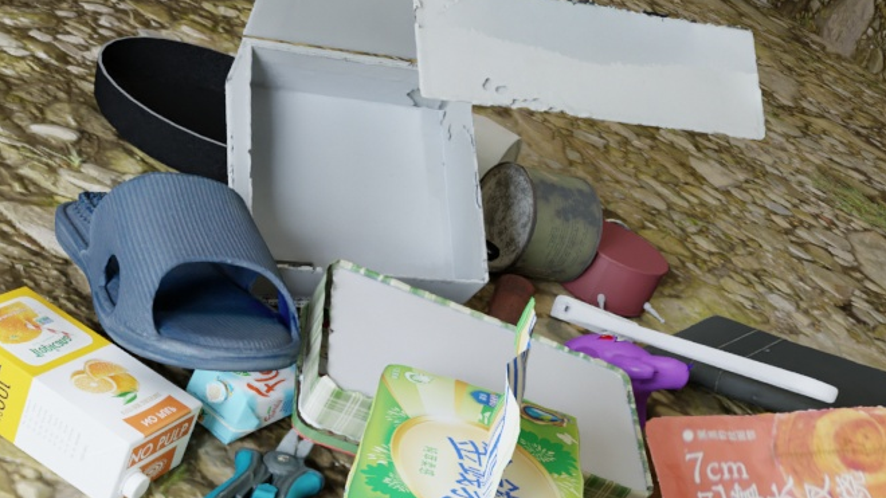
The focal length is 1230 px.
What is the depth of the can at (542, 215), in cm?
100.9
